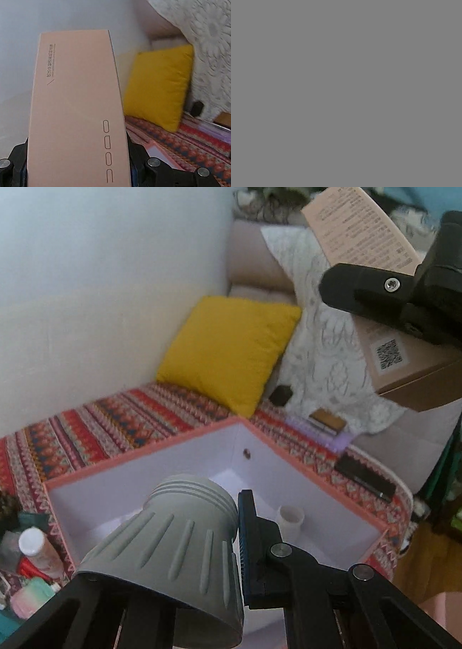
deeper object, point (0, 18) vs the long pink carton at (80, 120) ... Point (0, 18).
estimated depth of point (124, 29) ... 103.8 cm.
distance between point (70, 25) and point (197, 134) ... 83.2 cm.
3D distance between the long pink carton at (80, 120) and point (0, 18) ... 91.2 cm.
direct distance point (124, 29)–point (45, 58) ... 100.9 cm.
